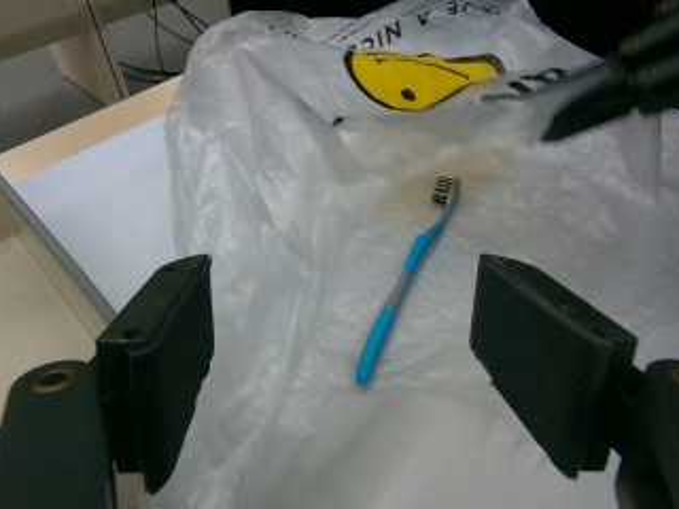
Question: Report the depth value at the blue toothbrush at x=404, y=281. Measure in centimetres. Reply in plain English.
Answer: The z-distance from the camera to the blue toothbrush at x=404, y=281 is 29.3 cm.

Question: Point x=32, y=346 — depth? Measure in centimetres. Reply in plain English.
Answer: The depth of point x=32, y=346 is 25.8 cm.

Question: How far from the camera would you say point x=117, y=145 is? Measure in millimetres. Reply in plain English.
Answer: The distance from the camera to point x=117, y=145 is 404 mm.

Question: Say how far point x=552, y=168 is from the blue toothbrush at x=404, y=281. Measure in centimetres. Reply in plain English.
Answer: The straight-line distance between point x=552, y=168 and the blue toothbrush at x=404, y=281 is 17.1 cm.

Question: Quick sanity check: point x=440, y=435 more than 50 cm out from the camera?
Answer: no

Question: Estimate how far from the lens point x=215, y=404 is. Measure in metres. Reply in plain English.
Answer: Along the camera's viewing axis, point x=215, y=404 is 0.242 m out.

